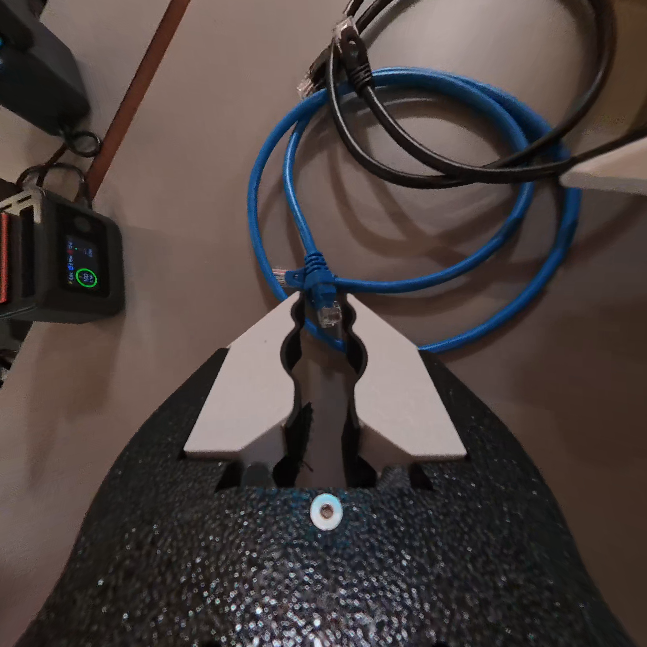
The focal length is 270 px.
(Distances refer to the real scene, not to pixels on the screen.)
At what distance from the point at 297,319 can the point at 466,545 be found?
0.295 feet

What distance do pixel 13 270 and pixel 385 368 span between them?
0.220m

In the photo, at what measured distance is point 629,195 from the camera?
12.4cm

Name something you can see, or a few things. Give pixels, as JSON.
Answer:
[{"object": "black cord", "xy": [385, 140]}, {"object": "blue cord", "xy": [454, 273]}]

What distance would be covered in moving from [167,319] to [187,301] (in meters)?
0.021

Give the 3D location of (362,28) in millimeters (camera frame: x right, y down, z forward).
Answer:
(23, -175, 161)

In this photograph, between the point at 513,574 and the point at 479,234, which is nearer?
the point at 513,574

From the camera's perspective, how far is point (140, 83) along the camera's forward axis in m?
0.217

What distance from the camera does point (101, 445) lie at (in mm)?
195

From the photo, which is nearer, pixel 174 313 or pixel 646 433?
pixel 646 433

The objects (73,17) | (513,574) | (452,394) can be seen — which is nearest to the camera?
(513,574)

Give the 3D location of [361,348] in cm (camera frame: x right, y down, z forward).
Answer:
(1.4, 0.9, 9.8)

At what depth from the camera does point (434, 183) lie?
0.129 meters

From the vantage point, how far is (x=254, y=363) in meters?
0.088

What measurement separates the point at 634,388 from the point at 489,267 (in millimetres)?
78

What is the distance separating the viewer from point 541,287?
0.414ft

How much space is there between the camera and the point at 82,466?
198 millimetres

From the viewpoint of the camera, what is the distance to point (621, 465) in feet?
0.380
